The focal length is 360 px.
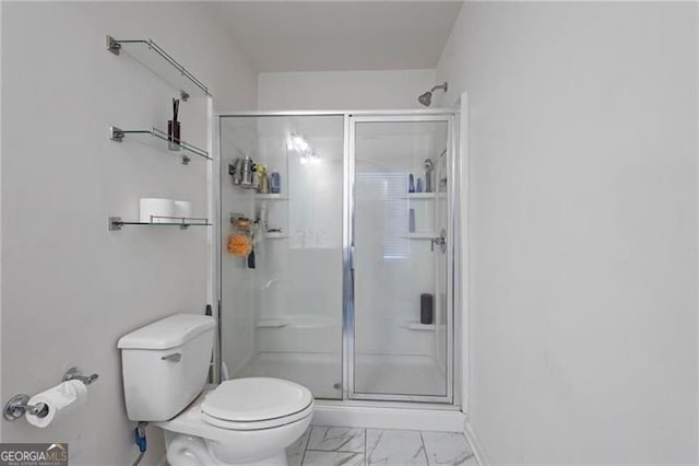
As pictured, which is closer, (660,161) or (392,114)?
(660,161)

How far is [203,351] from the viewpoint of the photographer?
5.39ft

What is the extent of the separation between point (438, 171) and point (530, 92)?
3.50 feet

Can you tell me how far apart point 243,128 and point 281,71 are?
1128 mm

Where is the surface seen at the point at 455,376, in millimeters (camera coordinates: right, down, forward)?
(641, 865, 2158)

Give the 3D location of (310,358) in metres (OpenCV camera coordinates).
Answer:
(-0.26, 0.85, 2.44)

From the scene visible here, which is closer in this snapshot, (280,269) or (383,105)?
(280,269)

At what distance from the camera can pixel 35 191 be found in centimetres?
103

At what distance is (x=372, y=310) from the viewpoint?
2.40 m

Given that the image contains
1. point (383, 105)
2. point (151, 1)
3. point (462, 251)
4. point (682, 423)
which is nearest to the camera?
point (682, 423)

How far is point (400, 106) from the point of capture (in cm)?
312

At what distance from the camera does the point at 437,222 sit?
2.29m

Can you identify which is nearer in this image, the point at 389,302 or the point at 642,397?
the point at 642,397

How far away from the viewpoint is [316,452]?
1859 mm

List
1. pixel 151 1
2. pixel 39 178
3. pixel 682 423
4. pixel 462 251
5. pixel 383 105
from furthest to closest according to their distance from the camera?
pixel 383 105
pixel 462 251
pixel 151 1
pixel 39 178
pixel 682 423

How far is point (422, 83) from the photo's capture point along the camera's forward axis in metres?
3.10

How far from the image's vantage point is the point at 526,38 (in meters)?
1.26

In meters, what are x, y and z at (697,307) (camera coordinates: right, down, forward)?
(0.60, 0.13, 0.62)

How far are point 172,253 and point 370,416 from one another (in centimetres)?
144

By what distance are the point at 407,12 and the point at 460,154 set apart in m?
0.97

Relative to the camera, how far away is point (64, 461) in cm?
113

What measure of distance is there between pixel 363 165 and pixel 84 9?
1.48 meters

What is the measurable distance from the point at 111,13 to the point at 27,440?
143 centimetres
